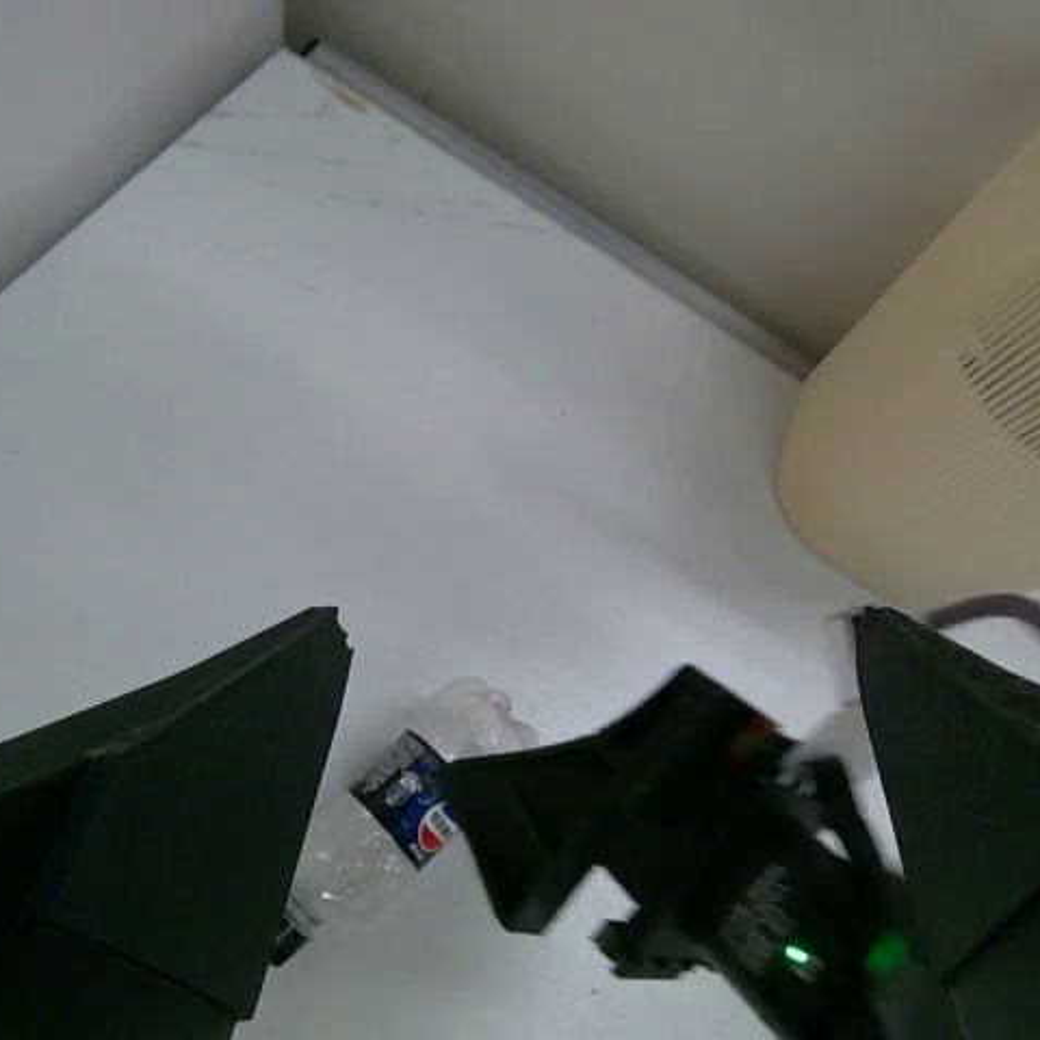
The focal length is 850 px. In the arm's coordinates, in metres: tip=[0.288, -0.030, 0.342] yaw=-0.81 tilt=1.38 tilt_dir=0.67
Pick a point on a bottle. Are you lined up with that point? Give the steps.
Bottle: at (388, 824)
Going straight down, the gripper lands at: (350, 832)
Offset right in the picture ≈ 0.015 m
Offset up in the picture ≈ 0.004 m
Picture right, in the arm's axes = (cos(yaw), sin(yaw)) = (cos(-0.81), sin(-0.81)) = (0.689, -0.724)
Picture up, in the arm's axes = (-sin(yaw), cos(yaw)) = (0.724, 0.689)
Move = offset right × picture right + offset up × picture up = 0.015 × (0.689, -0.724) + 0.004 × (0.724, 0.689) = (0.013, -0.008) m
Goal = tip + move = (0.288, -0.030) + (0.013, -0.008) = (0.301, -0.038) m
Distance to move = √(0.013² + (-0.008)²) = 0.015 m
Lined up (within 0.02 m)? 0.015 < 0.02, so yes
